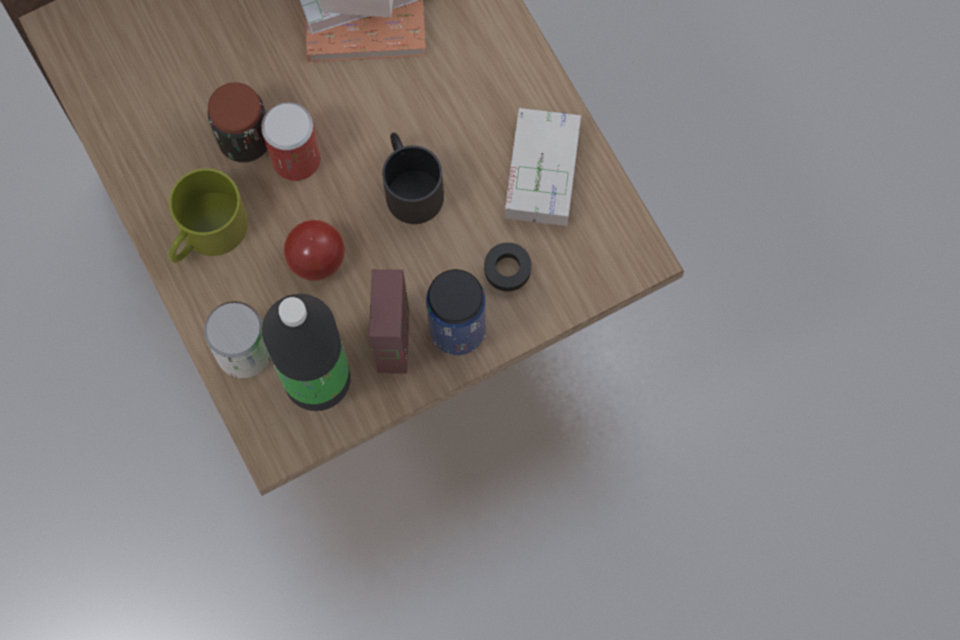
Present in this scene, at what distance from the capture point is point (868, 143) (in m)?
3.12

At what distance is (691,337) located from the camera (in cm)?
301.9

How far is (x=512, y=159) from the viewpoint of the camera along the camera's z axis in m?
2.41

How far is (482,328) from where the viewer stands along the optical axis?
7.597ft

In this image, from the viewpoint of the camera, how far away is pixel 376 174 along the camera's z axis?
8.014 feet

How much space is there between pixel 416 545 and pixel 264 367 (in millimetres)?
666

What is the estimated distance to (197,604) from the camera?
2.90 meters

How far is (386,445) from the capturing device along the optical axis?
2970 millimetres

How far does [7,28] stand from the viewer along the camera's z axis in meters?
3.19

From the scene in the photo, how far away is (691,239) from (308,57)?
867 millimetres

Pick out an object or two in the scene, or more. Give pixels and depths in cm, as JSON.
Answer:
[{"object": "jar", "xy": [456, 312], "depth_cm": 222.7}, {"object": "mug", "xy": [206, 214], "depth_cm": 242.3}]

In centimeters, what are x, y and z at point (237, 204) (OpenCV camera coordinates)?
(-31.3, -14.9, 233.9)

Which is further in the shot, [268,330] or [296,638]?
[296,638]

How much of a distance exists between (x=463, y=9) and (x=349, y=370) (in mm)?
542

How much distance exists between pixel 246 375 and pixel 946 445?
1.24 meters

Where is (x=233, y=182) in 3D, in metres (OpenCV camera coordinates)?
(-0.319, -0.178, 2.348)

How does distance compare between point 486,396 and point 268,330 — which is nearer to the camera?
point 268,330
